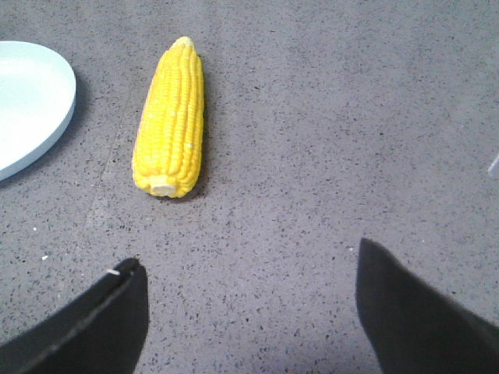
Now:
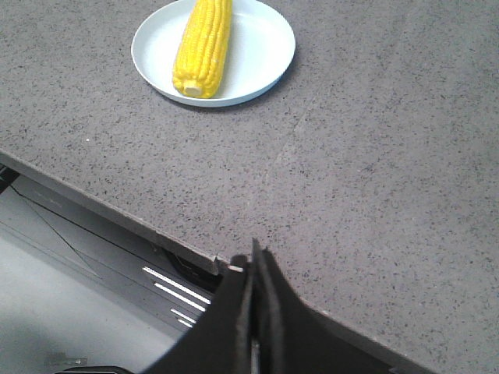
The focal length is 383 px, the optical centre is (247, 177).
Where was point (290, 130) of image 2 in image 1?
[97, 180]
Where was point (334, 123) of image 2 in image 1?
hidden
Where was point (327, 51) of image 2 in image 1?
[122, 75]
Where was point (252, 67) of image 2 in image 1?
[32, 119]
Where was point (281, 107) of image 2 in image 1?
[79, 156]
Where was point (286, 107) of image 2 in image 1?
[86, 153]
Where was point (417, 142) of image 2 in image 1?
[243, 145]
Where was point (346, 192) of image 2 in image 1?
[180, 231]
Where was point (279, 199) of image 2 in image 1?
[100, 274]
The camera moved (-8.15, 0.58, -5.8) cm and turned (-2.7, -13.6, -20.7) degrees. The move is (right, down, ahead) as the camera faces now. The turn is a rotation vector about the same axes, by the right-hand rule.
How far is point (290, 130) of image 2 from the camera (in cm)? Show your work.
Match in image 1: (97, 180)
Lens distortion: small
Without the rotation = (97, 180) rotated by (2.7, 13.6, 20.7) degrees = (204, 128)
Parallax in x = 204 - 290 = -86 px
Pixels from centre = 204 - 247 = -43 px
Depth = (focal length * move right - pixels from centre * move ahead) / parallax = (383 * (-8.15) - (-43) * (-5.8)) / (-86) = (-3121.45 - 249.4) / (-86) = -3370.85 / (-86) = 39.2 cm
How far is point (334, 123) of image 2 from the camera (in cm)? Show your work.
Match in image 1: hidden, so can't triangulate
Depth ~ 40.0 cm
